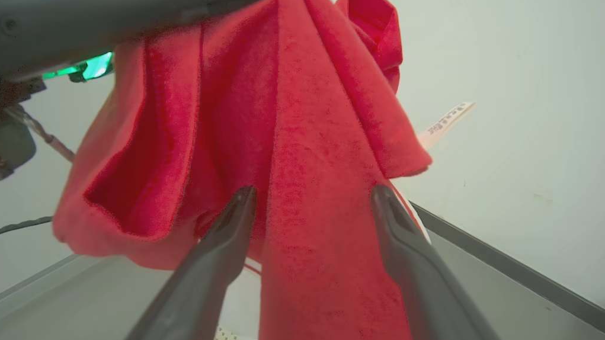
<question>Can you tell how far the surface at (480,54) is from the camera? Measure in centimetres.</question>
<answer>Maybe 46.6 centimetres.</answer>
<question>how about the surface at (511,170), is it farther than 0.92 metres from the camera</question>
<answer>no</answer>
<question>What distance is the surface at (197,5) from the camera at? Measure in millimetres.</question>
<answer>85 millimetres.</answer>
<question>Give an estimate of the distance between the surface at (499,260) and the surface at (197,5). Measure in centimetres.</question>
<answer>roughly 71.4 centimetres</answer>
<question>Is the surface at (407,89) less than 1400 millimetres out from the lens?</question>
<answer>yes</answer>
